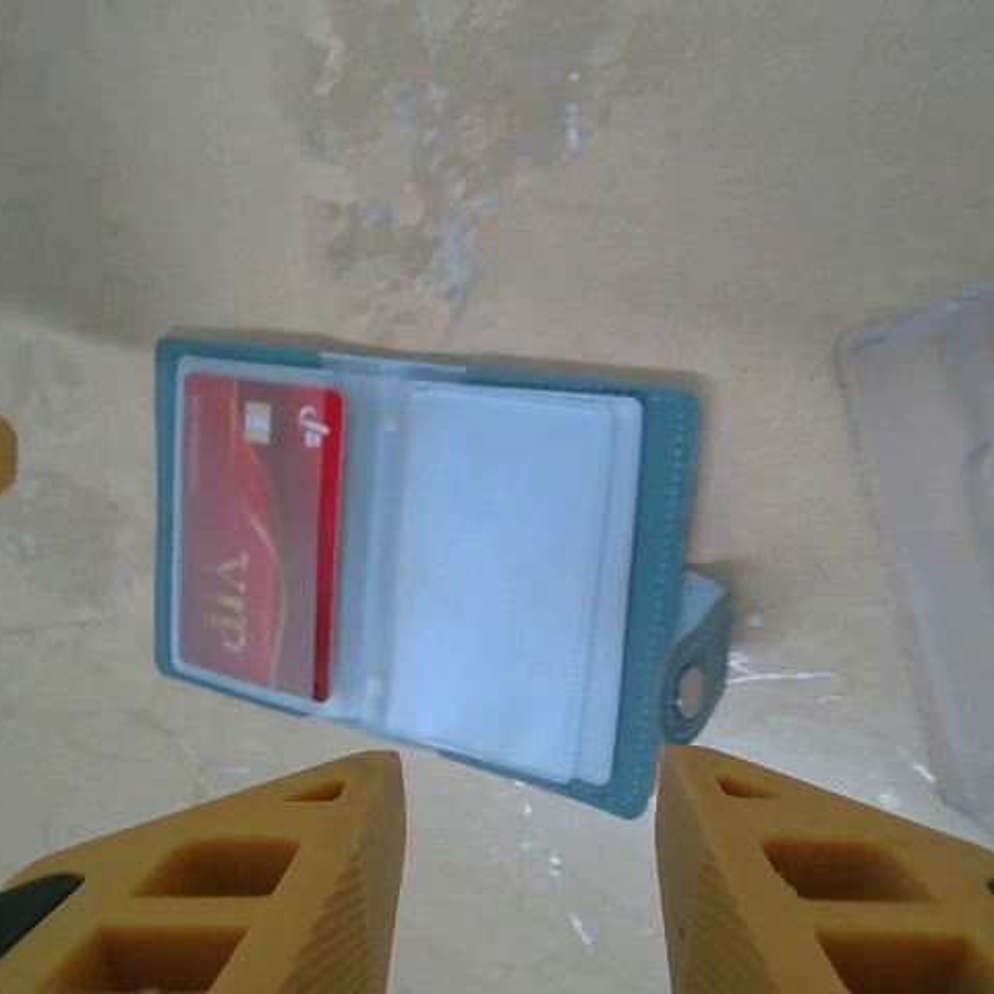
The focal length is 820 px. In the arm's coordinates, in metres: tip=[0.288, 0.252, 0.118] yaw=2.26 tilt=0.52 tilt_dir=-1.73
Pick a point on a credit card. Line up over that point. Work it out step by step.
Credit card: pixel (259, 533)
Spot straight below the gripper: (690, 607)
Offset right in the picture: about -0.119 m
Offset up in the picture: about 0.011 m
Picture right, in the arm's axes = (cos(yaw), sin(yaw)) = (cos(2.26), sin(2.26)) = (-0.636, 0.772)
Picture up, in the arm's axes = (-sin(yaw), cos(yaw)) = (-0.772, -0.636)
Move = offset right * picture right + offset up * picture up = -0.119 * (-0.636, 0.772) + 0.011 * (-0.772, -0.636) = (0.067, -0.099) m
New position = tip + move = (0.288, 0.252) + (0.067, -0.099) = (0.355, 0.153) m
Distance to move = sqrt(0.067^2 + (-0.099)^2) = 0.120 m
Lined up before the move (within 0.02 m)? 0.120 >= 0.02, so no
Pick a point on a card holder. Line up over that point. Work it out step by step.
Card holder: pixel (667, 456)
Spot straight below the gripper: (690, 607)
Offset right in the picture: about -0.005 m
Offset up in the picture: about 0.034 m
Picture right, in the arm's axes = (cos(yaw), sin(yaw)) = (cos(2.26), sin(2.26)) = (-0.636, 0.772)
Picture up, in the arm's axes = (-sin(yaw), cos(yaw)) = (-0.772, -0.636)
Move = offset right * picture right + offset up * picture up = -0.005 * (-0.636, 0.772) + 0.034 * (-0.772, -0.636) = (-0.023, -0.025) m
New position = tip + move = (0.288, 0.252) + (-0.023, -0.025) = (0.265, 0.227) m
Distance to move = sqrt((-0.023)^2 + (-0.025)^2) = 0.034 m
Lined up before the move (within 0.02 m)? 0.034 >= 0.02, so no
